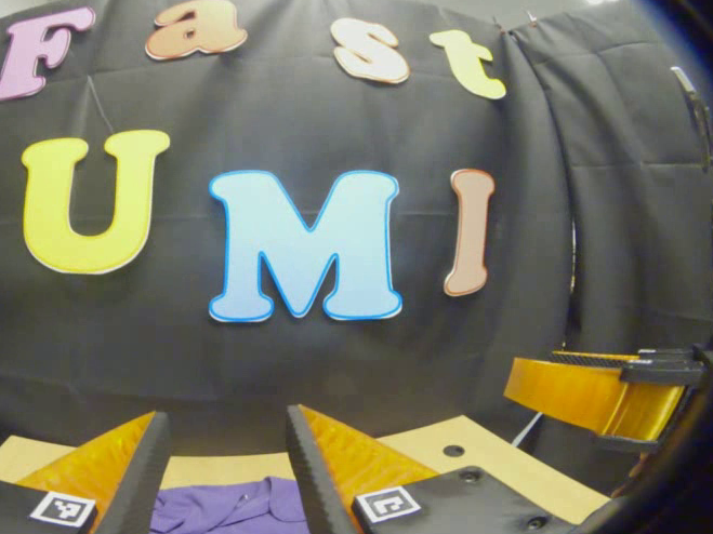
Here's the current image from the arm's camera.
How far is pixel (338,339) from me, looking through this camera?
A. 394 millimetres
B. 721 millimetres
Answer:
B.
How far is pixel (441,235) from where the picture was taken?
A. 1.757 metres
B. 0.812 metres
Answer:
B.
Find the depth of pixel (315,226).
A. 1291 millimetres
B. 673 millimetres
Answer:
B.
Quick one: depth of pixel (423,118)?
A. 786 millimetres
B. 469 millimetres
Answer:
A.
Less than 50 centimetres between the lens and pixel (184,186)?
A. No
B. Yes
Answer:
A.
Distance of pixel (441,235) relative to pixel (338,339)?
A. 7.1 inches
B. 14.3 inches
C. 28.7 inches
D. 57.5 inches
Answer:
B.
